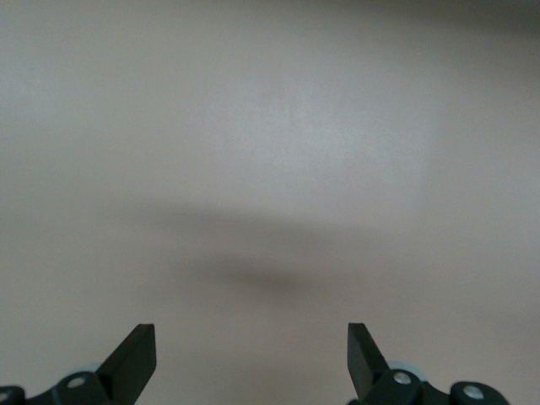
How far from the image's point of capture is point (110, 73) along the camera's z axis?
44.4 cm

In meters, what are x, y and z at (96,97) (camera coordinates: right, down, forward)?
(-0.243, -0.150, 0.448)

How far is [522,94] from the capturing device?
1.416 ft

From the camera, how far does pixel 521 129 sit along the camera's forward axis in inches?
17.19

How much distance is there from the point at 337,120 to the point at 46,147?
40.9cm

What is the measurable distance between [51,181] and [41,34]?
0.200 m

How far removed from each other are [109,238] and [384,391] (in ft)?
1.508

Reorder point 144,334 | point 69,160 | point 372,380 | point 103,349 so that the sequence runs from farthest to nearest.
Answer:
point 103,349
point 69,160
point 144,334
point 372,380

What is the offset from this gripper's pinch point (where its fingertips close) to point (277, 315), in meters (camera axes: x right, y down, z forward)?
(0.017, 0.096, 0.311)

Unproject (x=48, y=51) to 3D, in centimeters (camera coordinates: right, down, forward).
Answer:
(-30.6, -21.2, 44.2)

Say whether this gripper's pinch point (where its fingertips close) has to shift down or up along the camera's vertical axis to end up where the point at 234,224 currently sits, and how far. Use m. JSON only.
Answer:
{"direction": "up", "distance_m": 0.036}

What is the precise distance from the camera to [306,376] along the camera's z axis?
485 mm

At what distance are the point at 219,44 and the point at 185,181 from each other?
0.191 m

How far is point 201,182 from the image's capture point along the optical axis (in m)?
0.457

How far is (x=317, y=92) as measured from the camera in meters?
0.439

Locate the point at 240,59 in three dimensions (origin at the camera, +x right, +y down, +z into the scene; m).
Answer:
(-0.043, -0.197, 0.437)

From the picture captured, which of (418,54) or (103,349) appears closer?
(418,54)

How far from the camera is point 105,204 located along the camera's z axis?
0.464 m

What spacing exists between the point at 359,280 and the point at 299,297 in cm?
9.0

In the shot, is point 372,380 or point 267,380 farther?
point 267,380

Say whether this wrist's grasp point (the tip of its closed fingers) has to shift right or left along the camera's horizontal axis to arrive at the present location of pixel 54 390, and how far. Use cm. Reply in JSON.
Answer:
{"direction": "left", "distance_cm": 5.8}

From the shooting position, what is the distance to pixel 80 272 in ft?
1.564

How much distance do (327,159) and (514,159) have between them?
0.833ft

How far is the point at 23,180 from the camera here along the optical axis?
1.520 ft

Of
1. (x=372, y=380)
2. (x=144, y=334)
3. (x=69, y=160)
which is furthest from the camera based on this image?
(x=69, y=160)

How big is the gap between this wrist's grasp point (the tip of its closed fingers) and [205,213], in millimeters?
314
